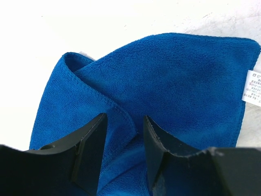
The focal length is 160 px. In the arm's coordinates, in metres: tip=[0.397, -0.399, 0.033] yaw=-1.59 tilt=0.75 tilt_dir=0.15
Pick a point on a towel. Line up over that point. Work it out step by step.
Towel: at (171, 78)
Going straight down, the gripper lands at: (124, 118)
Error right in the picture ≈ 0.042 m
Error up in the picture ≈ 0.037 m
Picture right, in the arm's axes = (cos(yaw), sin(yaw)) = (cos(-1.59), sin(-1.59)) = (-0.019, -1.000)
Picture up, in the arm's axes = (-sin(yaw), cos(yaw)) = (1.000, -0.019)
Move = error right × picture right + error up × picture up = 0.042 × (-0.019, -1.000) + 0.037 × (1.000, -0.019) = (0.036, -0.043) m
Target = tip + move = (0.397, -0.399) + (0.036, -0.043) = (0.433, -0.442) m
Distance to move = √(0.036² + (-0.043)²) = 0.056 m
Lined up before the move (within 0.02 m)? 0.056 ≥ 0.02, so no
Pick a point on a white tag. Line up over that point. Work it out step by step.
White tag: at (253, 87)
Going straight down, the gripper lands at: (124, 118)
Error right in the picture ≈ 0.109 m
Error up in the picture ≈ 0.030 m
Picture right, in the arm's axes = (cos(yaw), sin(yaw)) = (cos(-1.59), sin(-1.59)) = (-0.019, -1.000)
Picture up, in the arm's axes = (-sin(yaw), cos(yaw)) = (1.000, -0.019)
Move = error right × picture right + error up × picture up = 0.109 × (-0.019, -1.000) + 0.030 × (1.000, -0.019) = (0.028, -0.110) m
Target = tip + move = (0.397, -0.399) + (0.028, -0.110) = (0.425, -0.509) m
Distance to move = √(0.028² + (-0.110)²) = 0.114 m
Lined up before the move (within 0.02 m)? 0.114 ≥ 0.02, so no
